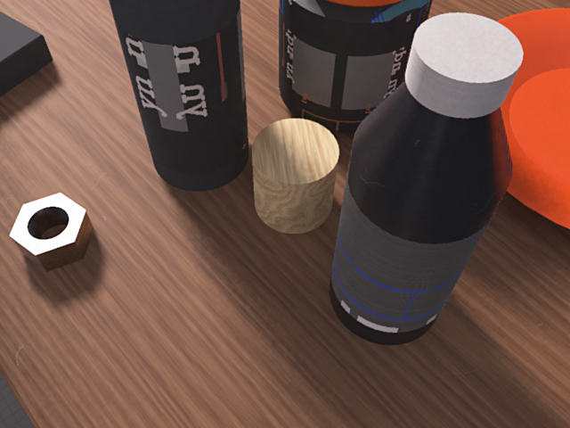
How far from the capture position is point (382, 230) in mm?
194

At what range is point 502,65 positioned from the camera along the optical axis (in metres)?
0.153

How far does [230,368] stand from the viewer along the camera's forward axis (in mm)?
256

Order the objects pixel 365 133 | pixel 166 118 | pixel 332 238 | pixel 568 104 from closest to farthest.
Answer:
pixel 365 133
pixel 166 118
pixel 332 238
pixel 568 104

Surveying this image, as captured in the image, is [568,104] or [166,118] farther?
[568,104]

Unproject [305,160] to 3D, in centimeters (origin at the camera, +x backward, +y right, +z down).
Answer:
(-27.2, 1.0, -2.6)

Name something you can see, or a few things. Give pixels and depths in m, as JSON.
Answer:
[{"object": "nut", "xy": [48, 218], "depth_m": 0.293}]

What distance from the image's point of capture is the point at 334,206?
309mm

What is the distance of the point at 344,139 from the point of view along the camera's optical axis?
13.28 inches

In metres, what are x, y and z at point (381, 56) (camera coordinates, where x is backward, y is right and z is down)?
(-0.289, 0.049, -0.080)

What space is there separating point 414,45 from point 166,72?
0.407ft

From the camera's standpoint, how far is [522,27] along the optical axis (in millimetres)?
374

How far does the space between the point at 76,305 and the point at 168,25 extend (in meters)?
0.139

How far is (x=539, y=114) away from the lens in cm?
34.6

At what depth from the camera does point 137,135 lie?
0.337 metres

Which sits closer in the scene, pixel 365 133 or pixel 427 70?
pixel 427 70

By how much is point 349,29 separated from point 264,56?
11.6 centimetres

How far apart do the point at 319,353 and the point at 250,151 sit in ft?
0.420
